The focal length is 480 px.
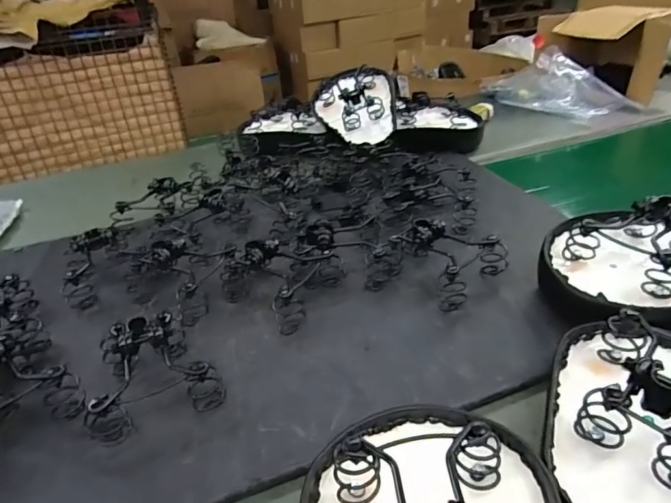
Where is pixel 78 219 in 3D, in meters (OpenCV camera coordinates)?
(-0.593, -0.073, 1.114)

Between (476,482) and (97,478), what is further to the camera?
(97,478)

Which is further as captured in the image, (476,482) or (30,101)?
(30,101)

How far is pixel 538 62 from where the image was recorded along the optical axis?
1472mm

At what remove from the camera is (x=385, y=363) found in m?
0.621

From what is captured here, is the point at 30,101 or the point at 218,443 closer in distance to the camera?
the point at 218,443

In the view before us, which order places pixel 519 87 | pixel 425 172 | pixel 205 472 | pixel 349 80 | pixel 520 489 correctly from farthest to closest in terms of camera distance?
1. pixel 519 87
2. pixel 349 80
3. pixel 425 172
4. pixel 205 472
5. pixel 520 489

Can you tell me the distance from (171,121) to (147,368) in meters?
1.797

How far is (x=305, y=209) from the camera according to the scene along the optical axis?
3.165ft

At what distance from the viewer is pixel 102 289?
0.797 m

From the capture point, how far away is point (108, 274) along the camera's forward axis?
0.821 meters

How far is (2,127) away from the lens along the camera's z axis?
1.892 meters

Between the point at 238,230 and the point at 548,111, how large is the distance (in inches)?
42.92

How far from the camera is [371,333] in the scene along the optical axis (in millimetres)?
671

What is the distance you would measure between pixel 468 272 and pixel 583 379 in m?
0.278

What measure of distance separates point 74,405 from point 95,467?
0.090m

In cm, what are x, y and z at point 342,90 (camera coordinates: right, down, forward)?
(1.8, -39.3, 116.6)

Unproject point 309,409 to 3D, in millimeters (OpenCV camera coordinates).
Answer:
(-31, 191, 574)

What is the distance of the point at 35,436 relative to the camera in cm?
58.1

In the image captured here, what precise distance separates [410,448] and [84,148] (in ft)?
6.651

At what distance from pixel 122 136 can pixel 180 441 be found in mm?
1864

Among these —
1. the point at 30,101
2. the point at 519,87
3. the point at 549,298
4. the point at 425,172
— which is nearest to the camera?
the point at 549,298

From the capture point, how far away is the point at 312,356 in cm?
64.5
